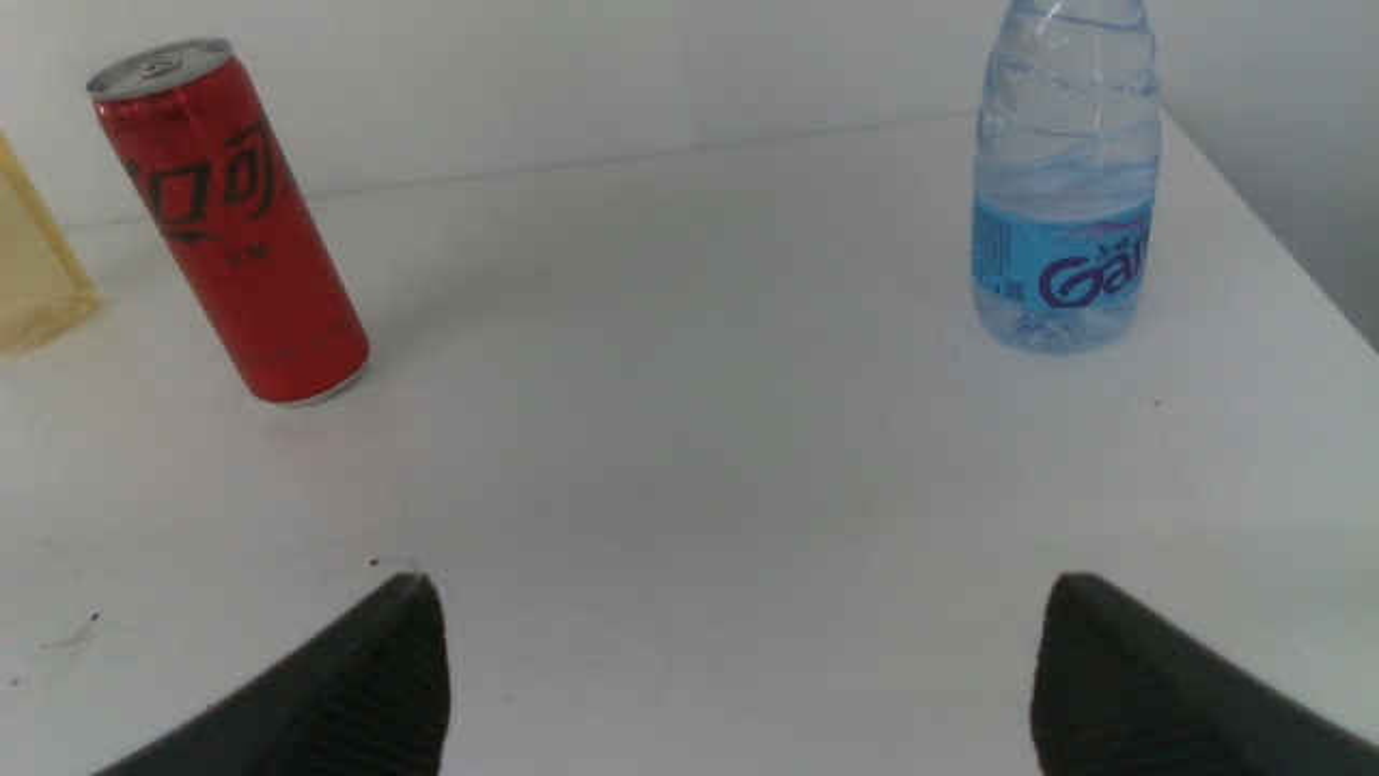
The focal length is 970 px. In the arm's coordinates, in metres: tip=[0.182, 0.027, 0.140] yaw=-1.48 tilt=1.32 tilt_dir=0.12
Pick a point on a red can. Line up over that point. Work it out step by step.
Red can: pixel (179, 111)
Where the gripper would land: below the image
Gap right in the image ≈ -0.193 m
Gap up in the image ≈ 0.266 m
Image right, in the arm's axes = (cos(yaw), sin(yaw)) = (cos(-1.48), sin(-1.48)) = (0.091, -0.996)
Image up, in the arm's axes = (-sin(yaw), cos(yaw)) = (0.996, 0.091)
Move = gap right · image right + gap up · image up = -0.193 · (0.091, -0.996) + 0.266 · (0.996, 0.091) = (0.247, 0.216) m
New position = tip + move = (0.182, 0.027) + (0.247, 0.216) = (0.429, 0.243) m
Distance to move = √(0.247² + 0.216²) = 0.328 m
Already lined up (within 0.02 m)? 0.328 ≥ 0.02, so no
